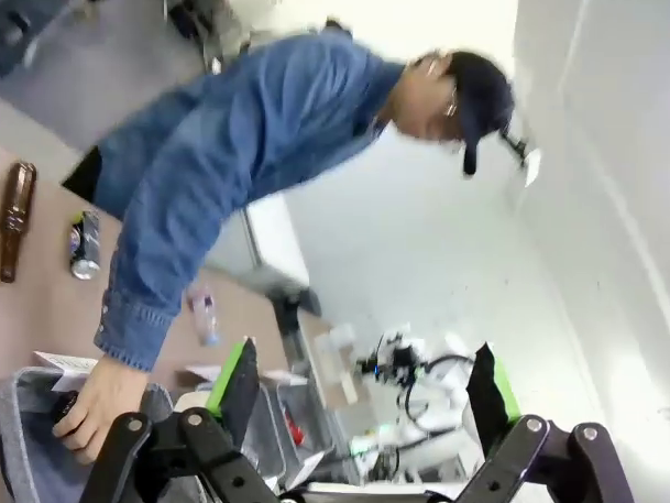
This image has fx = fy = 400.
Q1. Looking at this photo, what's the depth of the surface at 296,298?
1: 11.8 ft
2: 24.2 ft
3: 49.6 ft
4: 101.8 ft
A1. 1

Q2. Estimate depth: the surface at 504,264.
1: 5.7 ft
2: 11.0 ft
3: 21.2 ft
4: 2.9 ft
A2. 2

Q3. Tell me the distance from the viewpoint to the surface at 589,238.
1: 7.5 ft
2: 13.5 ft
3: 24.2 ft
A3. 1

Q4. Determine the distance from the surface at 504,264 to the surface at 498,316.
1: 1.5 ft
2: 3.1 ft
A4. 1

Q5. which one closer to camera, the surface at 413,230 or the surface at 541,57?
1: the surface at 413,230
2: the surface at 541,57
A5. 2

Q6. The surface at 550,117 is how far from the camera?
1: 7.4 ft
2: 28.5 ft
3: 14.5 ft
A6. 1

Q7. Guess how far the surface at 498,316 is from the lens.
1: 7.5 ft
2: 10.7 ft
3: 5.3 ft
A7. 2

